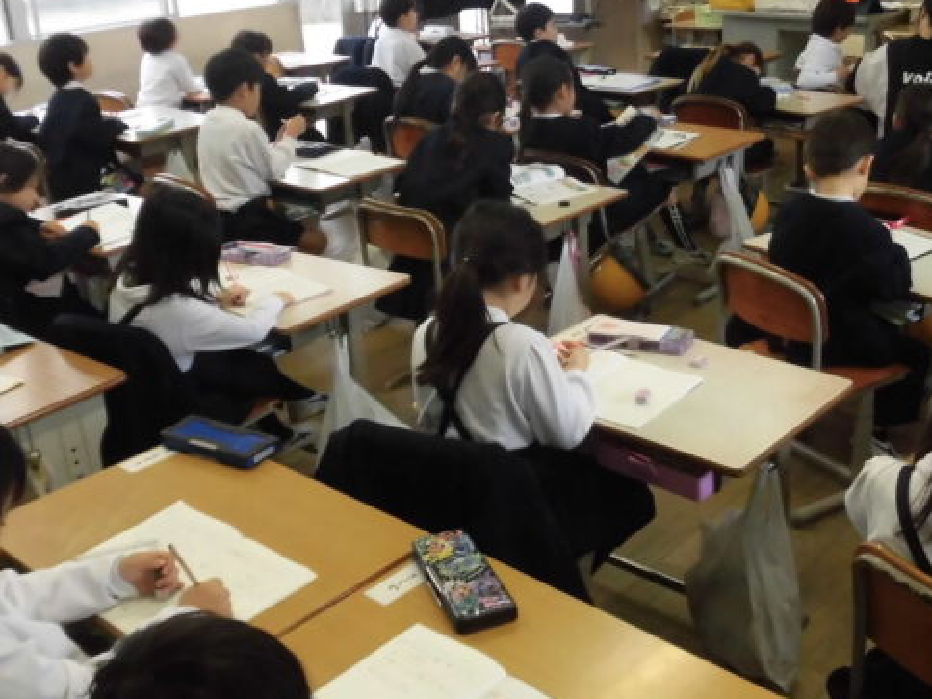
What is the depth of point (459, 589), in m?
1.633
